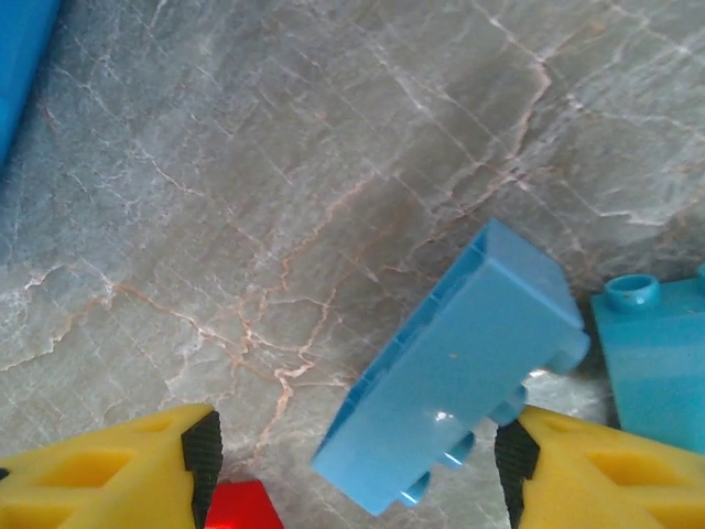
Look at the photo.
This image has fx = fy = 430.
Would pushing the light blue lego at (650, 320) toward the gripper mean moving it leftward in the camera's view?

Yes

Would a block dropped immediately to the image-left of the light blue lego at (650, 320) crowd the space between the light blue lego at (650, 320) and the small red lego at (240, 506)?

Yes

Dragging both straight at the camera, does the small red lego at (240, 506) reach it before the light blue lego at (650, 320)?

No

